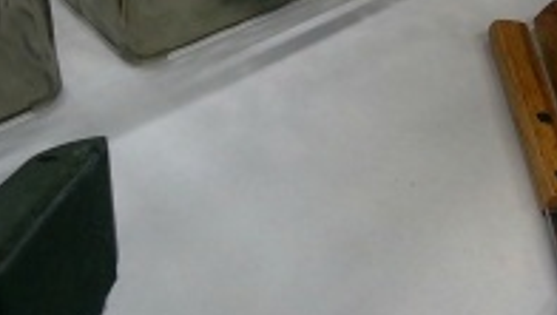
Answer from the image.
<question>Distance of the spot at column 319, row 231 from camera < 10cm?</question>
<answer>no</answer>
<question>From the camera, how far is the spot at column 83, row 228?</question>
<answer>About 8.5cm.</answer>
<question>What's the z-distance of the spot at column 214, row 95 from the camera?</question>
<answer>Roughly 22.0cm.</answer>
